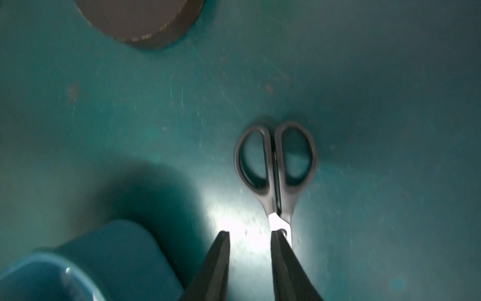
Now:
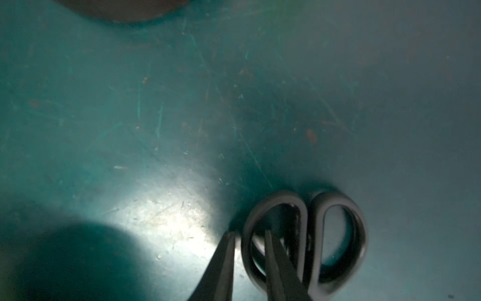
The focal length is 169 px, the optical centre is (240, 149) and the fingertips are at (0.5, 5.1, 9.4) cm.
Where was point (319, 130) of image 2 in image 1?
[273, 84]
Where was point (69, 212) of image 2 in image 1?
[142, 158]
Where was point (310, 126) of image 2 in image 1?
[267, 82]
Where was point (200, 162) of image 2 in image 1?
[206, 117]
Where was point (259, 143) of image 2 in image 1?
[238, 99]
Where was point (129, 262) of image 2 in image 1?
[174, 185]
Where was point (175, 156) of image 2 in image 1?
[193, 116]
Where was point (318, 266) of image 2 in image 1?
[283, 173]
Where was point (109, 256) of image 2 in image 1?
[163, 182]
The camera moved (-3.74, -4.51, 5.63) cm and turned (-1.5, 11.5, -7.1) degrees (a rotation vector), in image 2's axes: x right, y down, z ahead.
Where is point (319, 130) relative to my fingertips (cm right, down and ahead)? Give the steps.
Same point in image 1: (273, 84)
Lens distortion: small
Corrected for the turn = (273, 84) rotated by (1.5, -11.5, 7.1) degrees = (247, 83)
Shift in x = 247 - 319 = -72 px
Pixels from centre = 247 - 240 = 7 px
Depth = (focal length * move right - pixels from centre * move ahead) / shift = (169 * (-3.74) - 7 * 5.63) / (-72) = (-632.06 - 39.41) / (-72) = -671.47 / (-72) = 9.3 cm
Right of the camera = (x - centre x) * depth / focal length = (319 - 240) * 9.3 / 169 = 4.3 cm
Down from the camera = (y - centre y) * depth / focal length = (130 - 149) * 9.3 / 169 = -1.0 cm
From the fingertips = (right, down, depth) - fingertips = (4.3, -1.0, 9.3) - (0.5, 5.1, 9.4) = (3.8, -6.1, -0.1) cm
Between the fingers? no
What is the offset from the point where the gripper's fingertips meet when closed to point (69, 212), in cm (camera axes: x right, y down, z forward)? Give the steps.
Same point in image 1: (142, 158)
Lens distortion: small
Corrected for the turn = (142, 158) rotated by (1.5, -11.5, 7.1) degrees = (90, 138)
Shift in y = 138 - 212 = -74 px
Pixels from centre = 138 - 149 = -11 px
Depth = (focal length * move down - pixels from centre * move ahead) / shift = (169 * (-4.51) - (-11) * 5.63) / (-74) = (-762.19 - (-61.93)) / (-74) = -700.26 / (-74) = 9.5 cm
Right of the camera: about -9.6 cm
Down from the camera: about 3.3 cm
From the fingertips = (right, down, depth) - fingertips = (-9.6, 3.3, 9.5) - (0.5, 5.1, 9.4) = (-10.1, -1.8, 0.1) cm
Between the fingers? no
